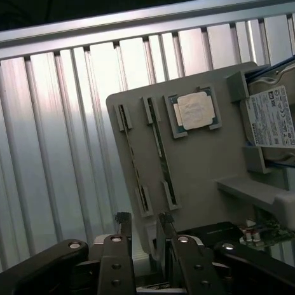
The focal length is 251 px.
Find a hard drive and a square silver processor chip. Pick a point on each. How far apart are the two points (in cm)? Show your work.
Hard drive: at (282, 114), depth: about 24.6 cm
Square silver processor chip: at (195, 110), depth: about 31.6 cm
Difference across the image: about 6.8 cm
Depth difference = 31.6 - 24.6 = 7.0 cm
Distance = sqrt(difference across the image^2 + depth difference^2) = sqrt(6.8^2 + 7.0^2) = 9.8 cm
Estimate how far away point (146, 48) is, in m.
0.339
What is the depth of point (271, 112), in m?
0.261
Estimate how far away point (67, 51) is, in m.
0.333
